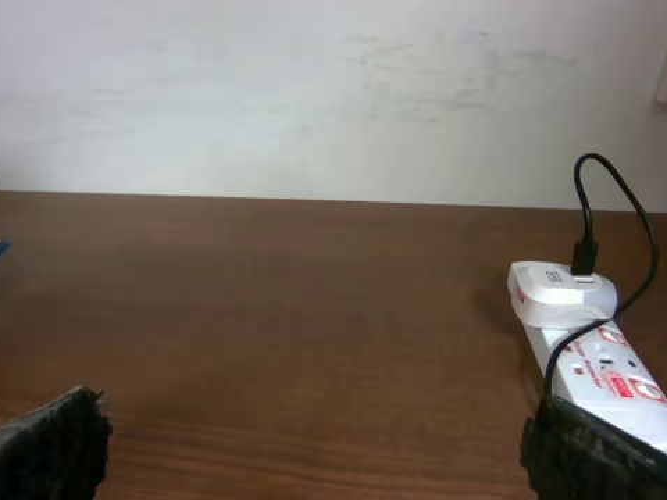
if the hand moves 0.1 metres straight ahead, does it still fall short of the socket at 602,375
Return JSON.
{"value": true}
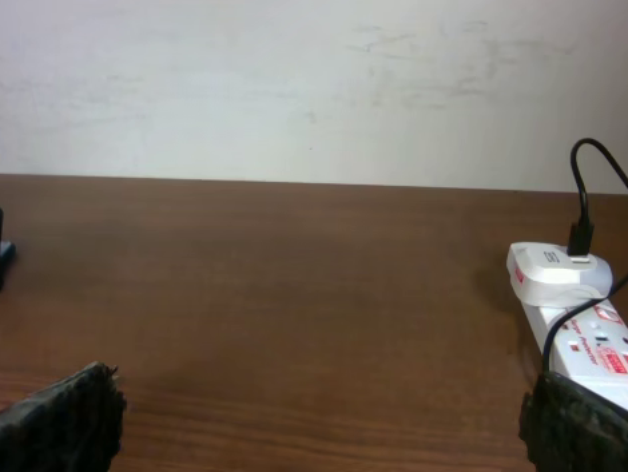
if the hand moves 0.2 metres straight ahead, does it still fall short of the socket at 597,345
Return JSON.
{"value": false}
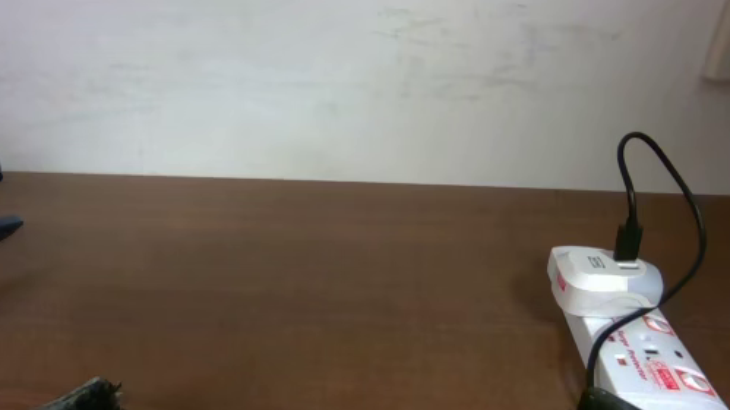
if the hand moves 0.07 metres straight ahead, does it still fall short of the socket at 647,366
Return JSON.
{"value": true}
